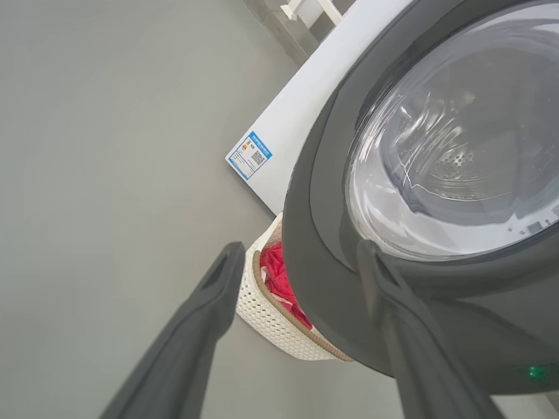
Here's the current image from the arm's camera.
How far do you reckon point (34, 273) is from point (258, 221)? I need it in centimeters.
About 45.5cm apart.
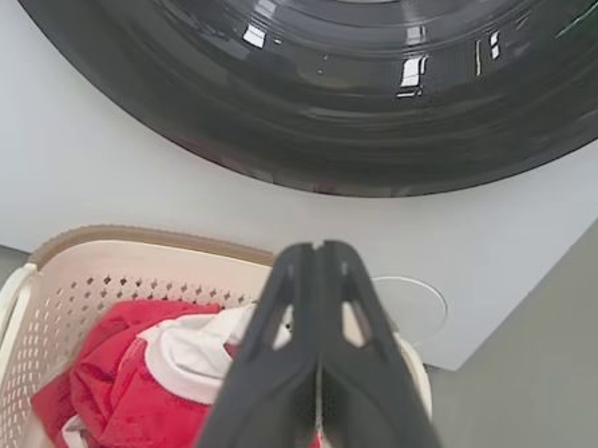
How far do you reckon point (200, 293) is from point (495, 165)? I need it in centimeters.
About 26.2cm apart.
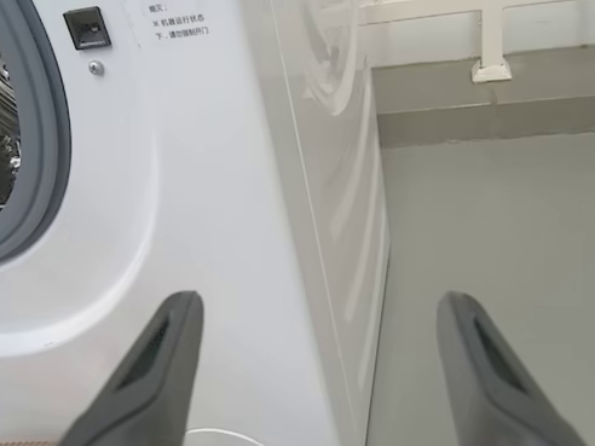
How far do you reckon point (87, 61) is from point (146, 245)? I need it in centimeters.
About 12.4cm apart.
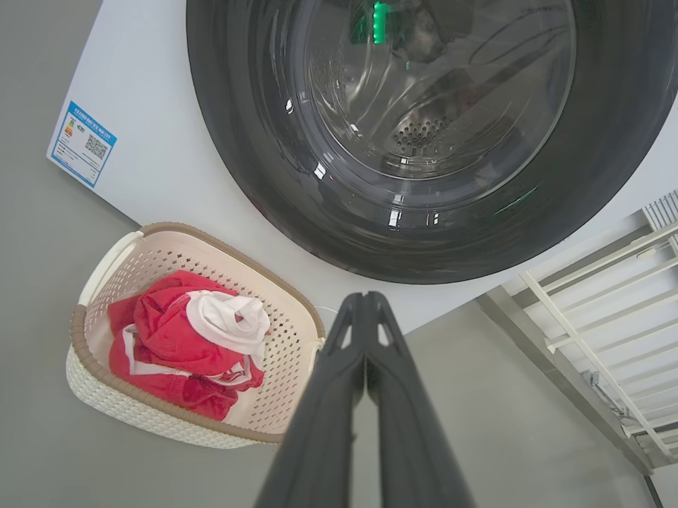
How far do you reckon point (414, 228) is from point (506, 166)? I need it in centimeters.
About 13.6cm apart.
